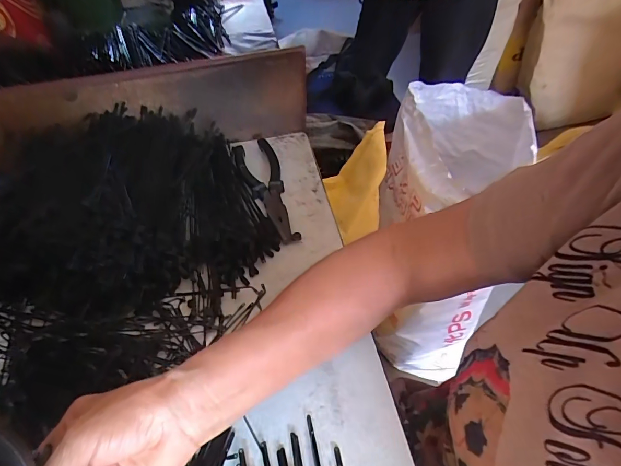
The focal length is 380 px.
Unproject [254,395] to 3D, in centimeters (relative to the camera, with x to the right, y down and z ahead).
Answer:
(-3.8, 10.9, 25.4)

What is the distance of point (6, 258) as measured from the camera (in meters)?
0.324

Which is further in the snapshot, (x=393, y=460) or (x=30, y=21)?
(x=30, y=21)

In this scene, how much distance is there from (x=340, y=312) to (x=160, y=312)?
0.603ft

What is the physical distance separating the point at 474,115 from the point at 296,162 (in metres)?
0.592

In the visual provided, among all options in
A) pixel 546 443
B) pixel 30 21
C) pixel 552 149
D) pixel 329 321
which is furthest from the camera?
pixel 552 149

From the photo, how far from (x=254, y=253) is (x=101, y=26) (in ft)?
2.664

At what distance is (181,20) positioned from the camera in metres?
0.782

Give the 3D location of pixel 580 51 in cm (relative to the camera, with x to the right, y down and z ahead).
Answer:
(115.4, -78.2, 177.9)

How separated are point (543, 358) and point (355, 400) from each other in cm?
14.9

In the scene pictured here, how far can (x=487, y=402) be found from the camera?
0.234 m

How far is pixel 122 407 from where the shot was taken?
211mm

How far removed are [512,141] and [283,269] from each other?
76.7 centimetres

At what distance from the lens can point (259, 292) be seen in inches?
14.96

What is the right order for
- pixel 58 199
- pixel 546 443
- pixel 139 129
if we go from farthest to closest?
1. pixel 139 129
2. pixel 58 199
3. pixel 546 443

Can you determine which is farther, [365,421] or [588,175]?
[365,421]

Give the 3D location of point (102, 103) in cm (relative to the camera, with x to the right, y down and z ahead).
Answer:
(-26.7, -16.7, 46.5)

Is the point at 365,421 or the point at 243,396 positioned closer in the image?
the point at 243,396

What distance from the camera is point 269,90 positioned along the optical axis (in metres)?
0.515

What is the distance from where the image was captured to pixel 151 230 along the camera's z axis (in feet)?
1.185

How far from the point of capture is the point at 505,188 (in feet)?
0.845

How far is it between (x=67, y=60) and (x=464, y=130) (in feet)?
2.834

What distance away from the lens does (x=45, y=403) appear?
0.970 feet
